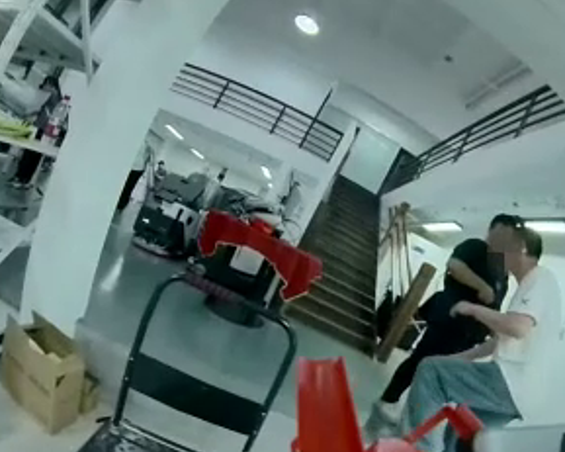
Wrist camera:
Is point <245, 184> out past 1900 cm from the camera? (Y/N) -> N
